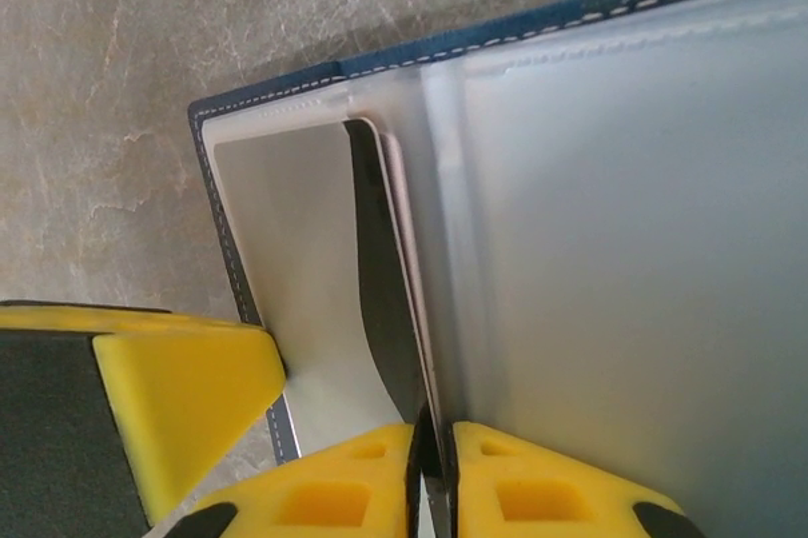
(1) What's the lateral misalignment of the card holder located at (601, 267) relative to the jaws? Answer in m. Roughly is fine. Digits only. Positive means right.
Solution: 0.02
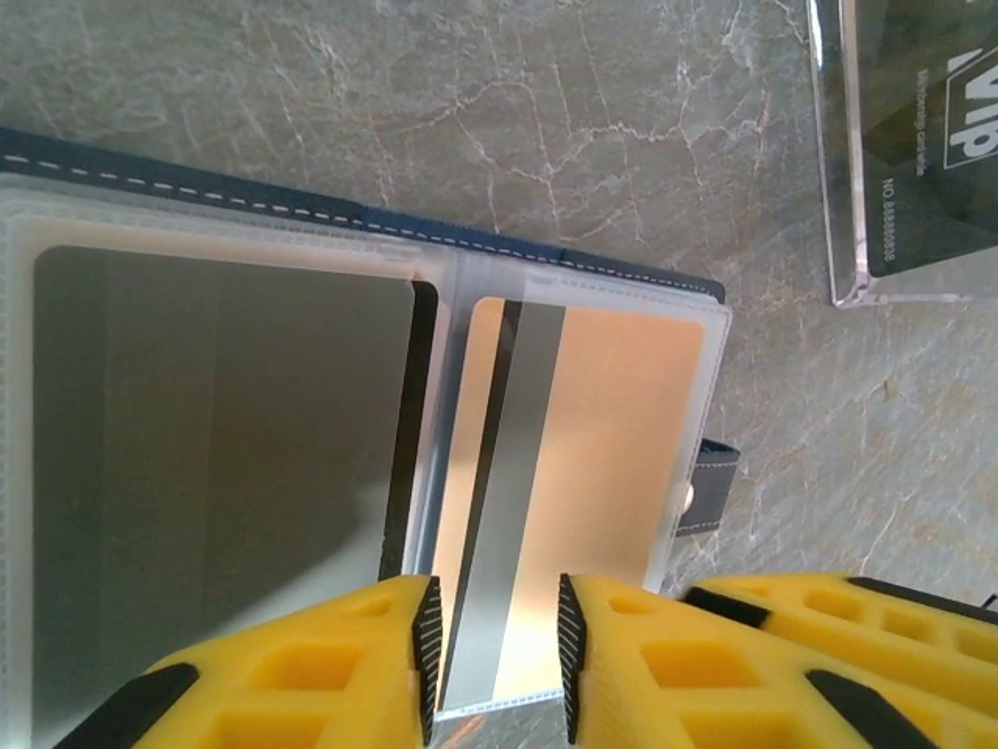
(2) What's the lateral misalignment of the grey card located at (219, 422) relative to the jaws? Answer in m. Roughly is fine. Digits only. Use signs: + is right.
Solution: -0.04
